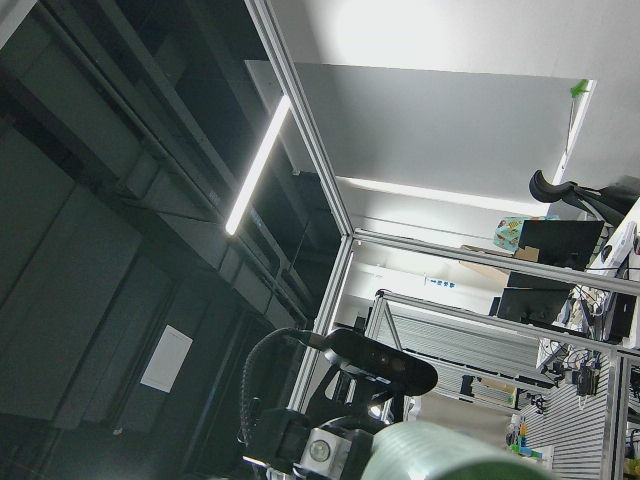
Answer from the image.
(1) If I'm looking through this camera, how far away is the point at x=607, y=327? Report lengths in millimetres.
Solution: Approx. 1833 millimetres.
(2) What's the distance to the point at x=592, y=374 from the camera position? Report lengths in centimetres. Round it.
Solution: Approx. 186 centimetres.
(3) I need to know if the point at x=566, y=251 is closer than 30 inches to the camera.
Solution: No.
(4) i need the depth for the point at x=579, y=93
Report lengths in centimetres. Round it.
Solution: Approx. 318 centimetres.
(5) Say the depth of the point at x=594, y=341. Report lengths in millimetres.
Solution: Approx. 1752 millimetres.
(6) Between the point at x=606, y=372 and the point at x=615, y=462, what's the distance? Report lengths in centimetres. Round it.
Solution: Approx. 31 centimetres.
